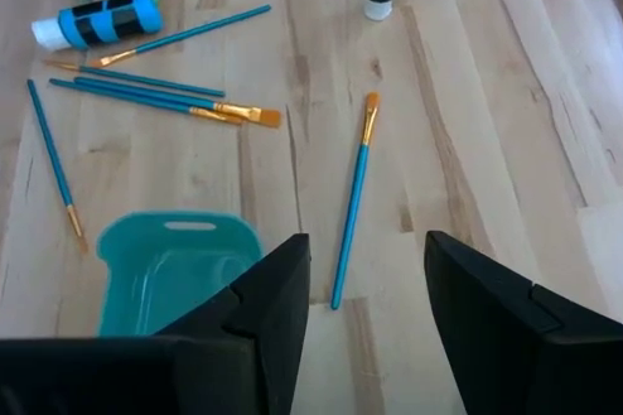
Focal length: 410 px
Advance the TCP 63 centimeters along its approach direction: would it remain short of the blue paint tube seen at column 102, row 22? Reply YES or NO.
NO

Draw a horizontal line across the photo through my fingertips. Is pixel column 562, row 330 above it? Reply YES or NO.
NO

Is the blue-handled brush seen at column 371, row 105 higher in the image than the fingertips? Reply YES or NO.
YES

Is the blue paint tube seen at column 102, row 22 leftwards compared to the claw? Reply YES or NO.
YES

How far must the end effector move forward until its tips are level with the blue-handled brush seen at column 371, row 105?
26.3 centimeters

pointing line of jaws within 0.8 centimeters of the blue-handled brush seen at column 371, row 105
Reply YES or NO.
NO

